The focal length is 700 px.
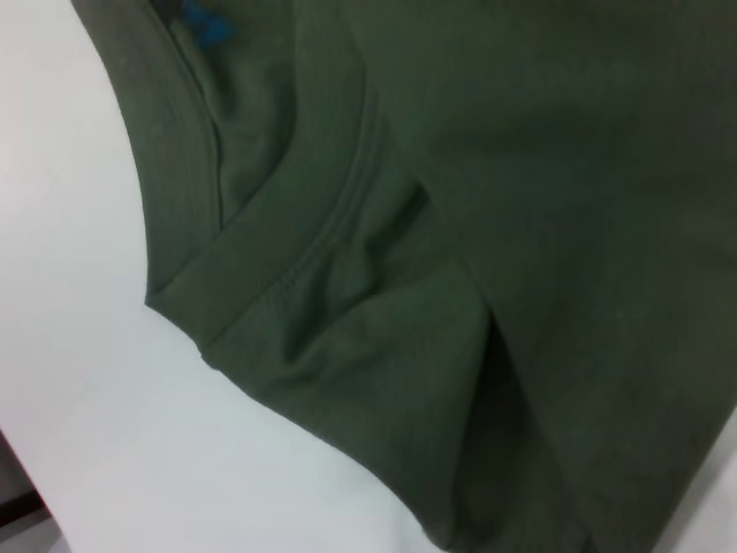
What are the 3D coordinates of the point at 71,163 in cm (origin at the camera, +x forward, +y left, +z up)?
(22.3, 9.6, 3.7)

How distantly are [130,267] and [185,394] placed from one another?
0.04 m

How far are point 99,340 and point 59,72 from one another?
86mm

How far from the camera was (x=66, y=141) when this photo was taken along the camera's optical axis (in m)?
0.22

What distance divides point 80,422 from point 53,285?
46 mm

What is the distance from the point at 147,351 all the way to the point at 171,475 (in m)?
0.04

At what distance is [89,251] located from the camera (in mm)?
225

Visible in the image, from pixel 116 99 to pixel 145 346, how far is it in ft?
0.26

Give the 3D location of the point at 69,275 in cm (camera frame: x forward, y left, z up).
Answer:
(22.6, 9.8, 0.1)

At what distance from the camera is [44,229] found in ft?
0.74

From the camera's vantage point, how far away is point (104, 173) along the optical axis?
0.731ft

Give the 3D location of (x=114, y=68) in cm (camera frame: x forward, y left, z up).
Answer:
(22.1, 8.2, 6.6)

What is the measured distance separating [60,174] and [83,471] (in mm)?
97

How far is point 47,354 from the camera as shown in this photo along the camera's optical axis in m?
0.23

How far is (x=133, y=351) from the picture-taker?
0.738 feet

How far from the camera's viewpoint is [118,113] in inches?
8.72

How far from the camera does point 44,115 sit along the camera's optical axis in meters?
0.22

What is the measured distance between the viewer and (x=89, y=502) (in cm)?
23.2
